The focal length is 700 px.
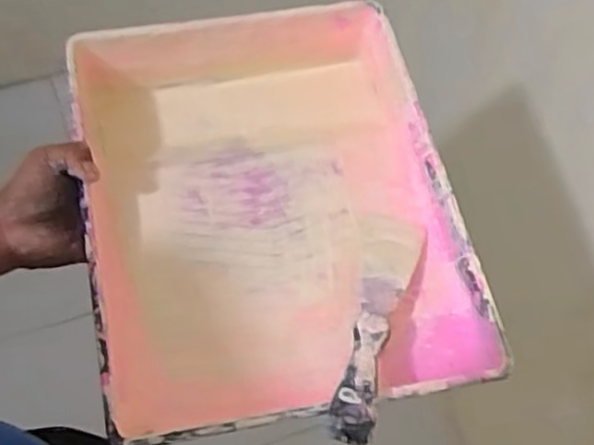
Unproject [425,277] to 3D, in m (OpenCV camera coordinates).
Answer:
(0.102, 0.044, 0.553)

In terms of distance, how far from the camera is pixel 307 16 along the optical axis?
630mm

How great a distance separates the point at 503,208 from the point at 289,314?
0.569 m

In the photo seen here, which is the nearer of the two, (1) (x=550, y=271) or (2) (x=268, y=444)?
(1) (x=550, y=271)

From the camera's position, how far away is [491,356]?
0.513m

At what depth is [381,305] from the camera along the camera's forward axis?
508 mm

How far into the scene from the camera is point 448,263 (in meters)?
0.555

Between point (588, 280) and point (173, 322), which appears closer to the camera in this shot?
point (173, 322)

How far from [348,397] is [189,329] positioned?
13.6 centimetres

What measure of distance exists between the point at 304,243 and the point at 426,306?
107 millimetres

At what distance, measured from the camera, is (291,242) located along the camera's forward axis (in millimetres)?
559

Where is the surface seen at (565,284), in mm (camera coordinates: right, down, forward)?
(353, 81, 920)

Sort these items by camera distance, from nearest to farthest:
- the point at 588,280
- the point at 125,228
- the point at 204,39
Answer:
the point at 125,228, the point at 204,39, the point at 588,280

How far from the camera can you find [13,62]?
1.711 metres

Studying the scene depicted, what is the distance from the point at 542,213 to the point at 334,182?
475 mm

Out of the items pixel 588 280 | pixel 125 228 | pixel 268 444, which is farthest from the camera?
pixel 268 444

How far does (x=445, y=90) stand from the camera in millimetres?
1121

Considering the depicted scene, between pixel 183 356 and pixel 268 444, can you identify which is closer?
pixel 183 356

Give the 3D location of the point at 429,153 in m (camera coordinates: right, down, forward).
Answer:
(0.108, -0.056, 0.570)

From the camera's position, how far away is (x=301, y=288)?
0.536 m

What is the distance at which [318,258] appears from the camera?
0.550 metres

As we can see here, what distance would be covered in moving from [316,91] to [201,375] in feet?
1.028

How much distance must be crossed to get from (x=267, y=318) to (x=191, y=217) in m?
0.107
